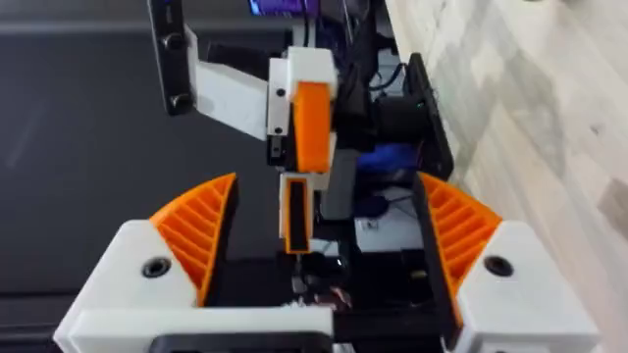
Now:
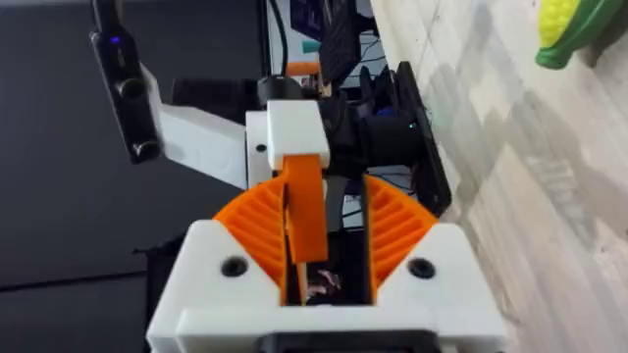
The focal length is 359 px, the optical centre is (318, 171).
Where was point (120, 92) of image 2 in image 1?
[165, 45]
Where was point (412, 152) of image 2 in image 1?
[419, 130]
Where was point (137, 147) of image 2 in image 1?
[174, 99]
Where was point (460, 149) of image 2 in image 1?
[462, 116]
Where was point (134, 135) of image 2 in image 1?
[172, 89]
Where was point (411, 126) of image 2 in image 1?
[419, 105]
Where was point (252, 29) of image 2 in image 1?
hidden
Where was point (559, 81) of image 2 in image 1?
[541, 26]
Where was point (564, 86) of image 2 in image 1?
[545, 29]
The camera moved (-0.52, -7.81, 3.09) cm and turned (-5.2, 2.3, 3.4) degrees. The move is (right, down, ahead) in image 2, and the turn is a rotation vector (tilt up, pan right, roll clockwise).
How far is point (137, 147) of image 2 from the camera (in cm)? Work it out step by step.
In image 1: (174, 99)
Lens distortion: small
With the camera's turn undone = (174, 99) rotated by (5.2, -2.3, -3.4) degrees = (148, 72)
Shift in y = 72 - 147 = -75 px
Pixels from centre = 72 - 171 = -99 px
Depth = (focal length · move down - pixels from centre · move ahead) / shift = (359 · (-7.81) - (-99) · 3.09) / (-75) = (-2803.79 - (-305.91)) / (-75) = -2497.88 / (-75) = 33.3 cm
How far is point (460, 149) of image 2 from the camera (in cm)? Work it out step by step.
In image 1: (462, 116)
Lens distortion: small
With the camera's turn undone = (462, 116) rotated by (5.2, -2.3, -3.4) degrees = (444, 75)
Shift in y = 75 - 149 = -74 px
Pixels from centre = 75 - 171 = -96 px
Depth = (focal length · move down - pixels from centre · move ahead) / shift = (359 · (-7.81) - (-96) · 3.09) / (-74) = (-2803.79 - (-296.64)) / (-74) = -2507.15 / (-74) = 33.9 cm
